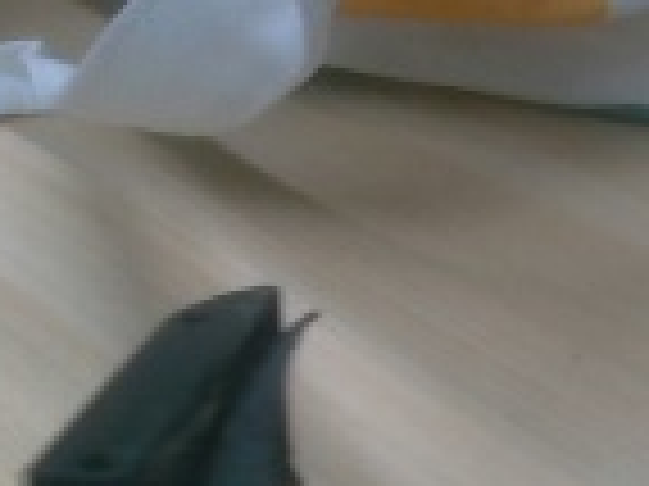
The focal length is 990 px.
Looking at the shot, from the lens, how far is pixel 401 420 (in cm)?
17.9

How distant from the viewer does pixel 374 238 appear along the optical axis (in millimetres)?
212

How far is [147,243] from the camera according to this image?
22.5 centimetres

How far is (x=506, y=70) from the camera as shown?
0.210m

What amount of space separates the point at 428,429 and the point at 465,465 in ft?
0.034

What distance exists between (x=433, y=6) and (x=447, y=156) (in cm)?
5.4

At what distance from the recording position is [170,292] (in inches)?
8.40

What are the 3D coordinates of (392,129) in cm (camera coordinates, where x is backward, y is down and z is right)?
(-23.4, -2.7, 1.7)

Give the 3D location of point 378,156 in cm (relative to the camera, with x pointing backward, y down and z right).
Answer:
(-22.9, -2.0, 1.3)

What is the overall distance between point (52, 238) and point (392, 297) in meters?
0.081

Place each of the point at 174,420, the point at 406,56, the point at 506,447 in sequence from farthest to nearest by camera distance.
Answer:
the point at 406,56, the point at 506,447, the point at 174,420

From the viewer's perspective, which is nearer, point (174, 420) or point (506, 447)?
point (174, 420)

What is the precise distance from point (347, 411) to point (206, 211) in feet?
0.217

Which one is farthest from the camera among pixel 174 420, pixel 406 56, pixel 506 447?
pixel 406 56

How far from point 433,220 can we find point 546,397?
2.05 inches

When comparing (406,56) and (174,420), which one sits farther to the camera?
(406,56)

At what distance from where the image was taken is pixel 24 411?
200mm

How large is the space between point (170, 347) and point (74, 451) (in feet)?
0.056

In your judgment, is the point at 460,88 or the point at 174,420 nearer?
the point at 174,420

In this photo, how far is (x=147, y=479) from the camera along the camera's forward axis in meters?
0.068

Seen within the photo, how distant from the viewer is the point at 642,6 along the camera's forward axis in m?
0.170

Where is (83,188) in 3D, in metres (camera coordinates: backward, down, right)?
(-0.242, -0.012, -0.054)

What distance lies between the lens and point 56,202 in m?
0.241
